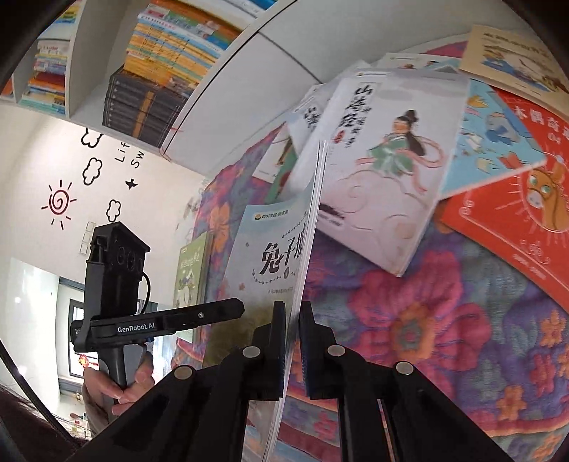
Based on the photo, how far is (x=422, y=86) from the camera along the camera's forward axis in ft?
0.484

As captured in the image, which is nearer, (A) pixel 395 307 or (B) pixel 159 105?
(A) pixel 395 307

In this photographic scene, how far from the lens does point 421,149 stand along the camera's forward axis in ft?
0.473

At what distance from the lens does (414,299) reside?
0.443 ft

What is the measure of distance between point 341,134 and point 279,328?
204 millimetres

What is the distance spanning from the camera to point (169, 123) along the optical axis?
487mm

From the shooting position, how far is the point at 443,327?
4.34 inches

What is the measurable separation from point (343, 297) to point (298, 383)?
9.8 centimetres

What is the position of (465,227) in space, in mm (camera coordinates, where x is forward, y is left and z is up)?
(120, -130, 6)

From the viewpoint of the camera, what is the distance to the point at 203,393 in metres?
0.055

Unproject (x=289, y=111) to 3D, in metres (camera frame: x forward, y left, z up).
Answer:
(0.414, -0.010, 0.252)

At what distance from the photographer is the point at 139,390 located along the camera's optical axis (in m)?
0.135

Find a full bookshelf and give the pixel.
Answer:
(159, 52)

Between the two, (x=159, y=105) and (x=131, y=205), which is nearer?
(x=159, y=105)

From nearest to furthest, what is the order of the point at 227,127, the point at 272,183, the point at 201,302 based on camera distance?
the point at 272,183, the point at 201,302, the point at 227,127

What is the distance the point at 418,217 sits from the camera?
0.452 feet

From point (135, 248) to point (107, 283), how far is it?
0.223 ft

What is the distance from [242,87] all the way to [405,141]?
0.369 m
